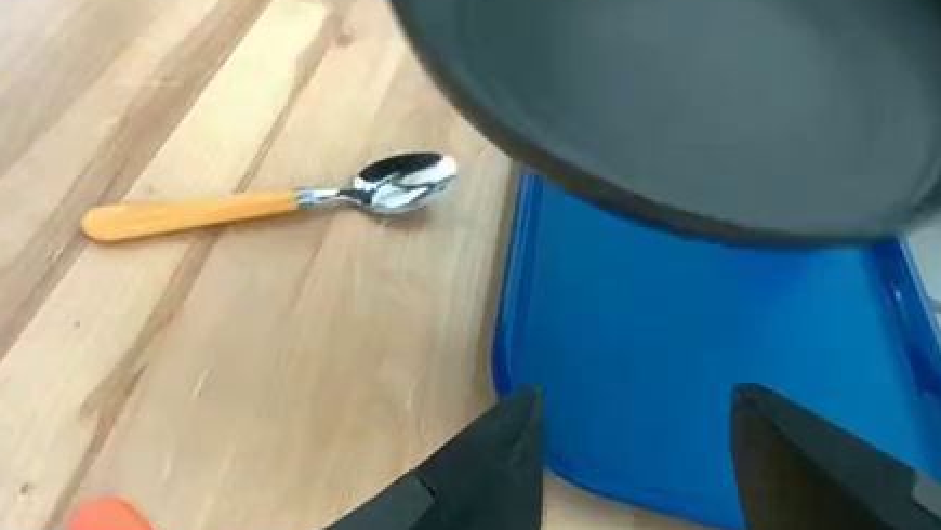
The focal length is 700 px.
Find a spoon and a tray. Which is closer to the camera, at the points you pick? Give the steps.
Spoon: pixel (403, 180), depth ≈ 40.7 cm
Tray: pixel (647, 316), depth ≈ 45.3 cm
Compare the depths: 40.7 < 45.3
Closer to the camera: spoon
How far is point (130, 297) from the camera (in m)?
0.310
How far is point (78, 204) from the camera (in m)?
0.325
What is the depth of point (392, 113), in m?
0.461
